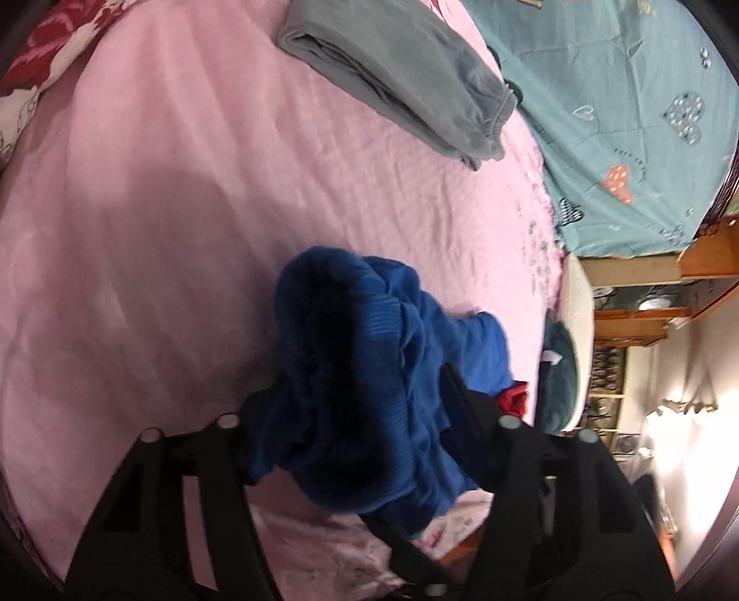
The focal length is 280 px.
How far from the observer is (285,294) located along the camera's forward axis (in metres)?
0.11

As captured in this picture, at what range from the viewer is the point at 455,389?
0.09 meters

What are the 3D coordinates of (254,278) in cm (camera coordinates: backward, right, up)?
(-11.3, -4.8, 0.7)

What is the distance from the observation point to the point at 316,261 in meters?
0.11

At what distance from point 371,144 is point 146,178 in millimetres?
135

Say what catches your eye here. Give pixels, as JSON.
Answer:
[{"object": "teal heart-print cover", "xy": [624, 116]}]

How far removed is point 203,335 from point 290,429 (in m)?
0.05

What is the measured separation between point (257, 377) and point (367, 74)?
179 mm

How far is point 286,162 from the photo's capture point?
122 millimetres

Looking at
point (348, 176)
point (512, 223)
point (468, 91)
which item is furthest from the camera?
point (512, 223)

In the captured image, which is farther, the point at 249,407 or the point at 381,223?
the point at 381,223

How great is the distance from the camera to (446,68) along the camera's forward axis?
0.19 metres

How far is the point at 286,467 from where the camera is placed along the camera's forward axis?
0.10 meters

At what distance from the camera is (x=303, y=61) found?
0.12 m

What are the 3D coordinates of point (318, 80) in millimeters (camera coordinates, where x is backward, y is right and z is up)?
(-130, -29, 125)

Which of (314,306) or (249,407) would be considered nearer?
(249,407)

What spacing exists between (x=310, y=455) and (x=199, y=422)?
0.152 feet

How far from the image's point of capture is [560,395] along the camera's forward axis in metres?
0.76
